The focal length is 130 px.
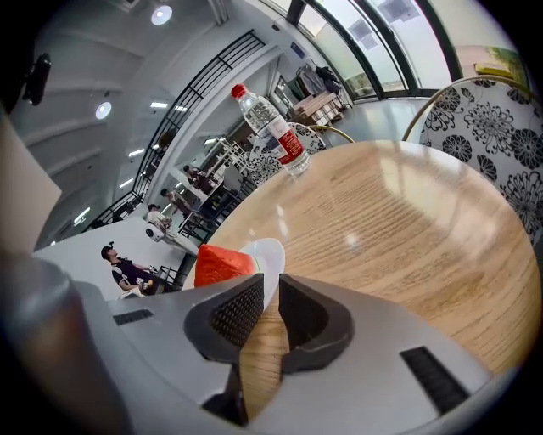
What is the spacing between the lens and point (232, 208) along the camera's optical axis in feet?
7.43

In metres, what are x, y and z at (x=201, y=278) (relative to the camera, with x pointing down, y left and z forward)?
(0.077, 0.081, 0.128)

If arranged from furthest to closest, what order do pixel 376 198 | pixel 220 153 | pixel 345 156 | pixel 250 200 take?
1. pixel 220 153
2. pixel 250 200
3. pixel 345 156
4. pixel 376 198

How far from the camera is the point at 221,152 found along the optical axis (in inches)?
154.65

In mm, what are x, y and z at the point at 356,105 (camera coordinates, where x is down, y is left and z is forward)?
(-2539, -2029, 2197)

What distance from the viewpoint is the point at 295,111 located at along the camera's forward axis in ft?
7.60

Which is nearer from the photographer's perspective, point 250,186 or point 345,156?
point 345,156

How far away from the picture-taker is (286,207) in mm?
220

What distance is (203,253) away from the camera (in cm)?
12.2

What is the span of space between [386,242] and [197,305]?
139 mm

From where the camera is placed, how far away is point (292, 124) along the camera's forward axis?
1.585 feet

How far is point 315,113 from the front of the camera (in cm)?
199.2

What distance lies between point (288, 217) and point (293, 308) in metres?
0.13

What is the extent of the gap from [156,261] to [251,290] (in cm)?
402.8

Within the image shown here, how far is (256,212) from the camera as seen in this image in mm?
289

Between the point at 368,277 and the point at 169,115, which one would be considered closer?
the point at 368,277

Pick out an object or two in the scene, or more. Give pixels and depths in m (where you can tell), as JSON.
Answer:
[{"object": "plate", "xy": [274, 256]}, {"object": "bottle", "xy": [272, 128], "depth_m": 0.213}]

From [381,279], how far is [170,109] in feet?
17.43
